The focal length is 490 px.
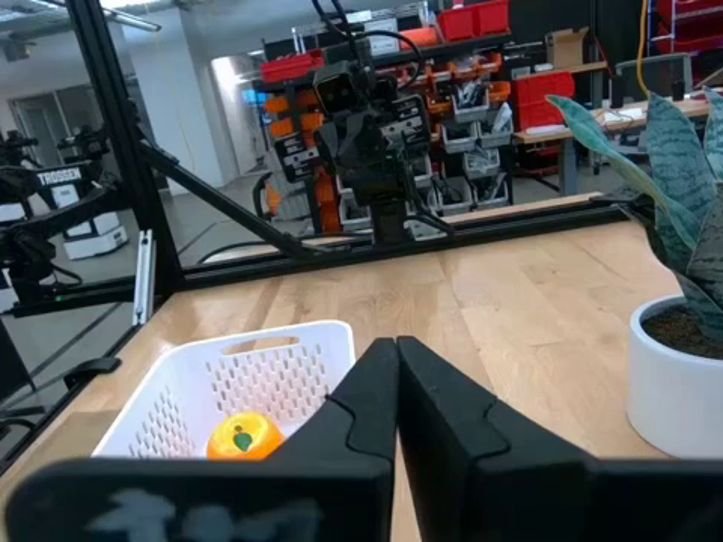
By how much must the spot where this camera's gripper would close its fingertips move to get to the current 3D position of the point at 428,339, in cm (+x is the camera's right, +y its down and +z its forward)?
(5.8, 4.8, 36.9)

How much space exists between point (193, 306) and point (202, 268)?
0.381ft

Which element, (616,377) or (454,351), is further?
(454,351)

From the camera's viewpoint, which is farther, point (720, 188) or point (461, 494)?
point (720, 188)

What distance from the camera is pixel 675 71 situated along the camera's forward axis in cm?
276.3

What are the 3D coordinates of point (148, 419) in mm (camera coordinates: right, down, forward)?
(-141, 98, 314)

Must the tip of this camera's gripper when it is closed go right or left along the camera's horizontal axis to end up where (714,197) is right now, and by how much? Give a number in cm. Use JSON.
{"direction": "right", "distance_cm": 15.7}

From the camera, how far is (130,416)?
296 mm

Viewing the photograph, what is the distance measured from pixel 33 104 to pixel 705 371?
5339 millimetres

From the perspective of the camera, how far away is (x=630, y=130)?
2.281 metres

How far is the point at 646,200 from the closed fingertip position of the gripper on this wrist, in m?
0.251

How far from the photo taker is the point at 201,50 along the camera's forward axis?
184.00 inches

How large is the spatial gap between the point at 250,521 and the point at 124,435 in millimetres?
296

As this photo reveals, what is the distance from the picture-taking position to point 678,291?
48.8 cm

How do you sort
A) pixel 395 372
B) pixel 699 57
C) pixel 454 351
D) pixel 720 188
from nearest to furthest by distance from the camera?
pixel 395 372, pixel 720 188, pixel 454 351, pixel 699 57

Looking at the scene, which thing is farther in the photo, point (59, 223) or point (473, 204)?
point (473, 204)

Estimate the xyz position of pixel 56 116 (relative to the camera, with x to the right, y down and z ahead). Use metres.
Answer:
(-2.813, -1.423, 4.354)

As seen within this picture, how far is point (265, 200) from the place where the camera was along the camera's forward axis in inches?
142.73

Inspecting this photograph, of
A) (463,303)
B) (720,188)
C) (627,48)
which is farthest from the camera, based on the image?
(627,48)

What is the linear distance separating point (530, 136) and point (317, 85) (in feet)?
6.161

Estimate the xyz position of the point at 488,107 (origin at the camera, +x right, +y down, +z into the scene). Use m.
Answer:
(0.554, -0.716, 2.146)

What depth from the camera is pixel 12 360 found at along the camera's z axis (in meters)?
2.104

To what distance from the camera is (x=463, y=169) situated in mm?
2246

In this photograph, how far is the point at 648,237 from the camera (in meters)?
0.293

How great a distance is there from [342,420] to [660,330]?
313 mm

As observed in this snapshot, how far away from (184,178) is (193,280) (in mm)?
155

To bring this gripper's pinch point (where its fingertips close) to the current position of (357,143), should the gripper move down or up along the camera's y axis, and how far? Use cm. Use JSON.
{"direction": "up", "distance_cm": 16.3}
